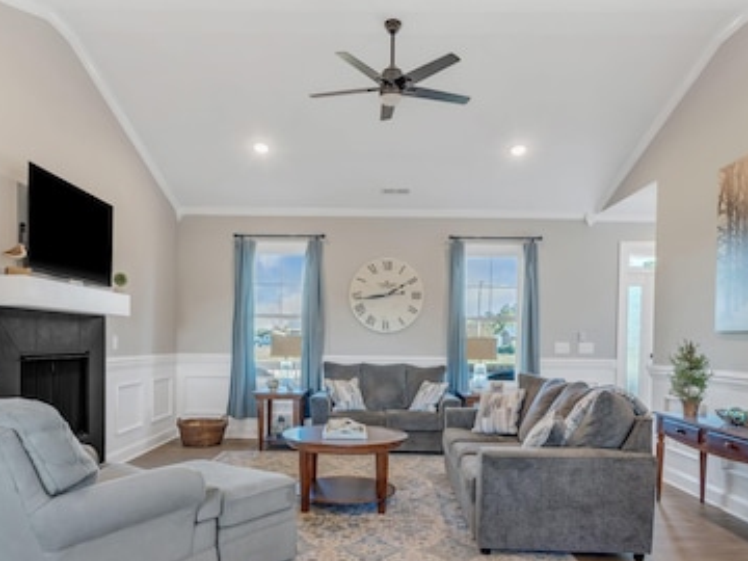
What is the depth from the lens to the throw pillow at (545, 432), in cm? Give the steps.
Opposite edges: (523, 439), (563, 439)
Physical span across the line of sight ≈ 23.7 cm
Span in pixels = 563 - 523 = 40 px
Focal length ≈ 560 px
Distance = focal length · physical span / span in pixels = 560 · 23.7 / 40 = 331.8 cm
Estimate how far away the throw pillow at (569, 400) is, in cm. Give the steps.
Opposite edges: (583, 381), (554, 415)
Physical span across the line of sight ≈ 28.9 cm
Span in pixels = √((583 - 554)² + (415 - 381)²) = 45 px
Distance = focal length · physical span / span in pixels = 560 · 28.9 / 45 = 359.6 cm
